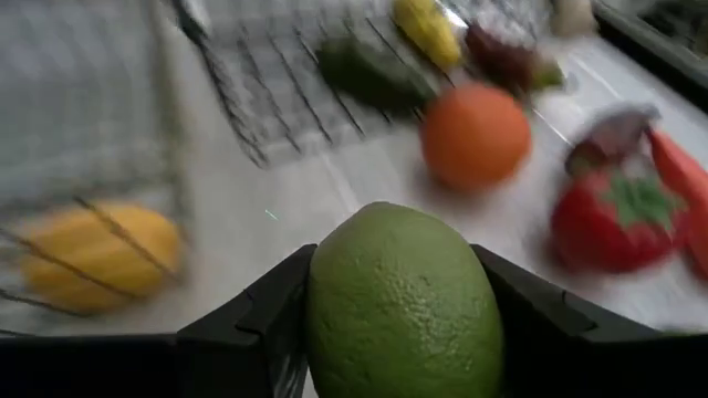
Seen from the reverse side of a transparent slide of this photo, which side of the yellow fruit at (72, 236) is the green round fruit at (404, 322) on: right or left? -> Left.
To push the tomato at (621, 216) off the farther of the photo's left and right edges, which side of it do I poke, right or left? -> Right.
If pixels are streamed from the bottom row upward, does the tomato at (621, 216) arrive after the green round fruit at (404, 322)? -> Yes.
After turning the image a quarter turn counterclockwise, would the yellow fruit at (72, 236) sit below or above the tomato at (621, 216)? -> Below.
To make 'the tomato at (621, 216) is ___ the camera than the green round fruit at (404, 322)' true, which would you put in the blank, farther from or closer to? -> Farther from.
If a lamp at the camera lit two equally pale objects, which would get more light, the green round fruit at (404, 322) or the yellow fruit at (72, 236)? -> The green round fruit.
